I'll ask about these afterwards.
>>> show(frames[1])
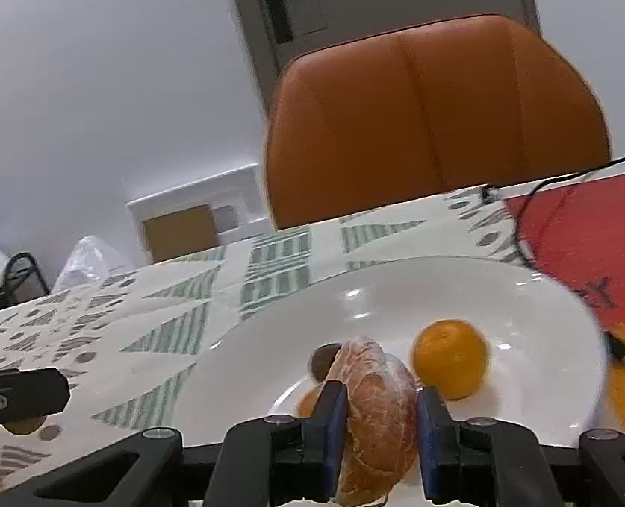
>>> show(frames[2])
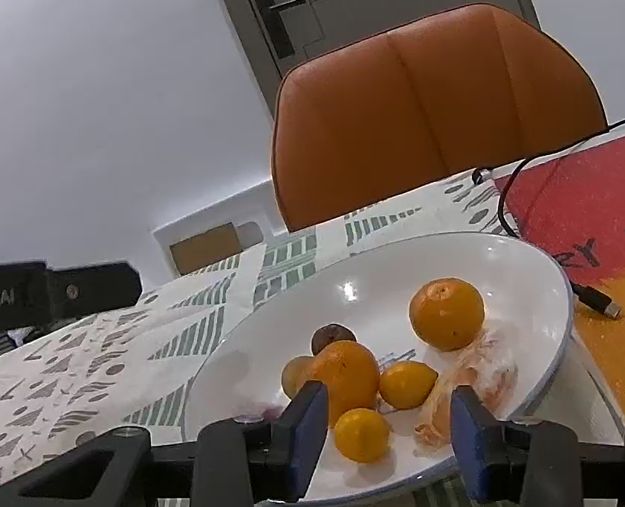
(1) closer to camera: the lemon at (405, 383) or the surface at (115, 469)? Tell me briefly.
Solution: The surface at (115, 469), I think.
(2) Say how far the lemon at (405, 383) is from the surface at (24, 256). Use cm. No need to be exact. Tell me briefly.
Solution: Straight line: 204 cm.
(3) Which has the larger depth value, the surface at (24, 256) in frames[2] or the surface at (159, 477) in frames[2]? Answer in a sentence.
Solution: I think the surface at (24, 256) in frames[2].
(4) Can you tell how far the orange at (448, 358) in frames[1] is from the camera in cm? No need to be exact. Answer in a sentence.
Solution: Its depth is about 25 cm.
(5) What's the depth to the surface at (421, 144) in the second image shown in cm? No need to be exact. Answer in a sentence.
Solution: It's about 79 cm away.
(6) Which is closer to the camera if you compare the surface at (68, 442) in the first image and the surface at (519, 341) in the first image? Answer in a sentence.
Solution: The surface at (519, 341) in the first image sits closer.
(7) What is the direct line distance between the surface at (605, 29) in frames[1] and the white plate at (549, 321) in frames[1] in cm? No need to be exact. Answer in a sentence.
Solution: It's about 116 cm.
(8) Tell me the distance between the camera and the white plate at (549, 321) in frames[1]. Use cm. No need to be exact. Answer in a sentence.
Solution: It's about 25 cm away.
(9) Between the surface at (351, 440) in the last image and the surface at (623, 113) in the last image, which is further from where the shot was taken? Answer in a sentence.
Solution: The farther one is the surface at (623, 113) in the last image.
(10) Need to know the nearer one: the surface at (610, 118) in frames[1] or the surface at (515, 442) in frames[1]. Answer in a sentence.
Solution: Pretty sure it's the surface at (515, 442) in frames[1].
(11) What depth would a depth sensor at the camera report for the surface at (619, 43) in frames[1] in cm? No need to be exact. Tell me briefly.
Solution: Looks like 106 cm.
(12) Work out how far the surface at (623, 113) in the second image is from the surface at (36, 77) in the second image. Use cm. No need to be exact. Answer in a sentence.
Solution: I'd say 180 cm.
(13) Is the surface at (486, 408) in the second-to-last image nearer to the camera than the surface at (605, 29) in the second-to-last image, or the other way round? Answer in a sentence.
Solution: The surface at (486, 408) in the second-to-last image is closest.
